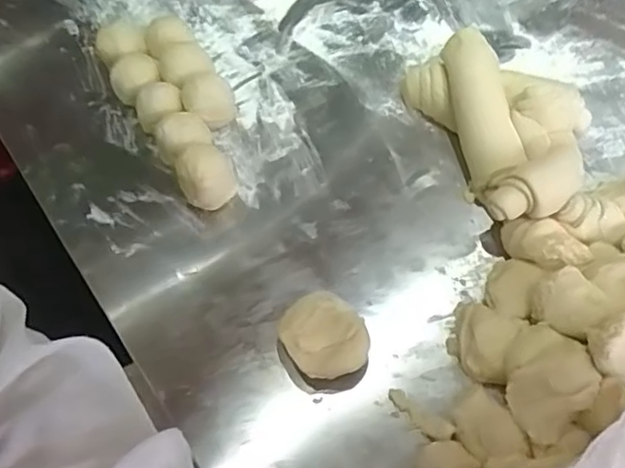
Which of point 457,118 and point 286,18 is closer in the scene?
point 457,118

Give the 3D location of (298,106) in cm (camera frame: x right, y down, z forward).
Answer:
(-1.6, -13.9, 66.7)

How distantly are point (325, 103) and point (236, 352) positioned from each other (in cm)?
29.4

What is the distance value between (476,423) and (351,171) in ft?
0.888

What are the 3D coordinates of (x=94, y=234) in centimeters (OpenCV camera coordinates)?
(-21.1, 0.0, 59.5)

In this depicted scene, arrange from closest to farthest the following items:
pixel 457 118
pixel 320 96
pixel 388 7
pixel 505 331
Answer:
pixel 505 331
pixel 457 118
pixel 320 96
pixel 388 7

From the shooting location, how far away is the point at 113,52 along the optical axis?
26.81 inches

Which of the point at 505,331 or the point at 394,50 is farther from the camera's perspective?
the point at 394,50

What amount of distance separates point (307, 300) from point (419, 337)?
9.9 centimetres

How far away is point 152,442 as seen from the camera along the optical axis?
11.89 inches

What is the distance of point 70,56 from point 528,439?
2.141ft

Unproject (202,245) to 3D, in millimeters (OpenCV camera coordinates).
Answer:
(-103, 11, 576)

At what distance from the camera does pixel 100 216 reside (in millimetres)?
599

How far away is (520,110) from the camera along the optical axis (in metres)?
0.581

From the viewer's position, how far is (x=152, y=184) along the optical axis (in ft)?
2.022

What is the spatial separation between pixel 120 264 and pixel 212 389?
0.156 m

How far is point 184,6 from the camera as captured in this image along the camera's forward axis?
77.1 cm

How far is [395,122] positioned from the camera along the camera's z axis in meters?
0.648

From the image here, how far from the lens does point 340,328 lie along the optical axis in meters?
0.491

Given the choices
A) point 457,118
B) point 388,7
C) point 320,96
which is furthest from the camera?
point 388,7

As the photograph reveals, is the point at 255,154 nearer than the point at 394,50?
Yes

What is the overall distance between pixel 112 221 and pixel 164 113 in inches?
4.69

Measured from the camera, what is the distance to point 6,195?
1626 mm
